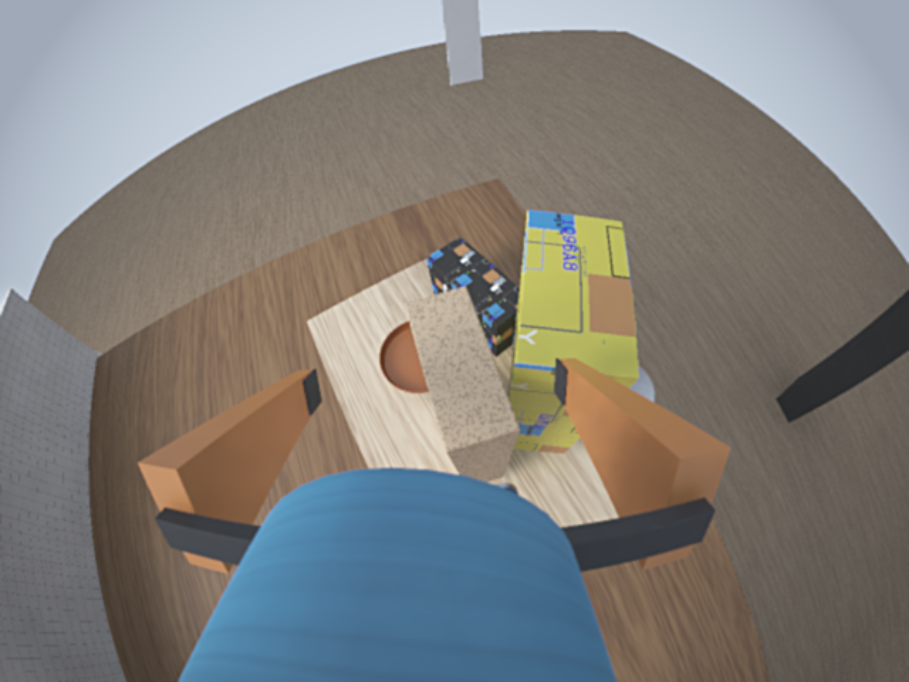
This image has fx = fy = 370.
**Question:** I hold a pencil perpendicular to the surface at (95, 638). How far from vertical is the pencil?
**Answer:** 90 deg

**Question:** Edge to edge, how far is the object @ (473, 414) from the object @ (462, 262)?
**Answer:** 5.3 cm

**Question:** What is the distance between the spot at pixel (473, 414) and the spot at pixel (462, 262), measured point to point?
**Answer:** 25.2 cm

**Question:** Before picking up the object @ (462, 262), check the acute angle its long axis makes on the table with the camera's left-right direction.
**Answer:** 52 deg

